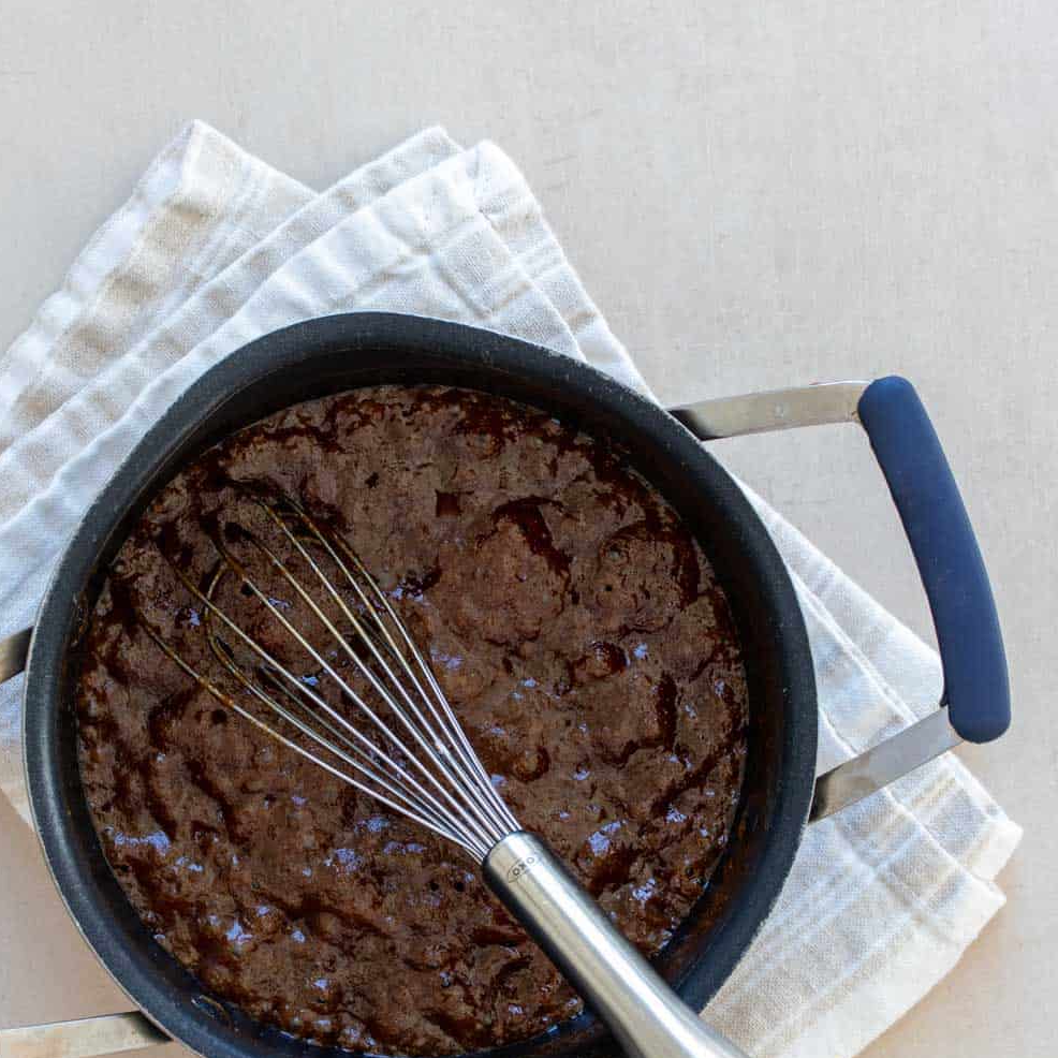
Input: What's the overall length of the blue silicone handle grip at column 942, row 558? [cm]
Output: Around 9.1cm
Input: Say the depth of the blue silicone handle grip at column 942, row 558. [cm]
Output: Around 55.6cm
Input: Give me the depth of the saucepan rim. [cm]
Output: Around 57.7cm
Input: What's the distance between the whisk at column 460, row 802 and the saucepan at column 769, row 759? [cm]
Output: Around 8.2cm
